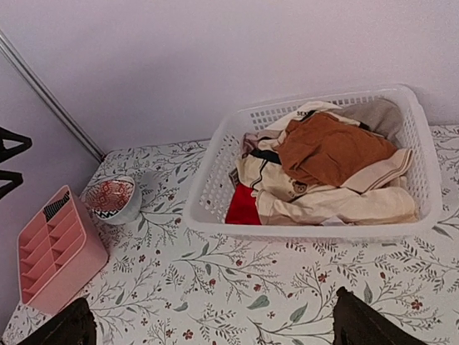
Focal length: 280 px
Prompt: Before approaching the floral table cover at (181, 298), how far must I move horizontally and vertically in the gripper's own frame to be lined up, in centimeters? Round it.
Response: The gripper should go 5 centimeters left and 29 centimeters down.

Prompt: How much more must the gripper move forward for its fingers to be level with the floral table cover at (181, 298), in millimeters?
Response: 240 millimeters.

